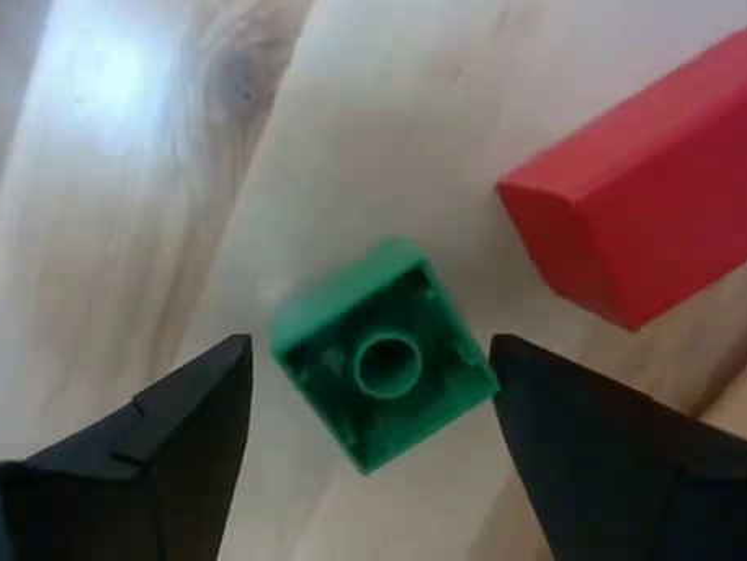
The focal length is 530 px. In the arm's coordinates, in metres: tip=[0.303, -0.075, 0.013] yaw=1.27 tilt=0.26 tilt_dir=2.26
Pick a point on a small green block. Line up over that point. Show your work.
Small green block: at (383, 357)
Going straight down, the gripper lands at: (367, 363)
Gap right in the image ≈ 0.002 m
Gap up in the image ≈ 0.003 m
Image right, in the arm's axes = (cos(yaw), sin(yaw)) = (cos(1.27), sin(1.27)) = (0.296, 0.955)
Image up, in the arm's axes = (-sin(yaw), cos(yaw)) = (-0.955, 0.296)
Move = gap right * image right + gap up * image up = 0.002 * (0.296, 0.955) + 0.003 * (-0.955, 0.296) = (-0.002, 0.003) m
New position = tip + move = (0.303, -0.075) + (-0.002, 0.003) = (0.301, -0.072) m
Distance to move = sqrt((-0.002)^2 + 0.003^2) = 0.004 m
Lined up to begin with (within 0.02 m)? 0.004 < 0.02, so yes
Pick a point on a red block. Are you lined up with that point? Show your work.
Red block: at (675, 159)
Going straight down, the gripper lands at: (367, 363)
Gap right in the image ≈ 0.048 m
Gap up in the image ≈ 0.040 m
Image right, in the arm's axes = (cos(yaw), sin(yaw)) = (cos(1.27), sin(1.27)) = (0.296, 0.955)
Image up, in the arm's axes = (-sin(yaw), cos(yaw)) = (-0.955, 0.296)
Move = gap right * image right + gap up * image up = 0.048 * (0.296, 0.955) + 0.040 * (-0.955, 0.296) = (-0.024, 0.058) m
New position = tip + move = (0.303, -0.075) + (-0.024, 0.058) = (0.279, -0.017) m
Distance to move = sqrt((-0.024)^2 + 0.058^2) = 0.063 m
Lined up (within 0.02 m)? 0.063 >= 0.02, so no
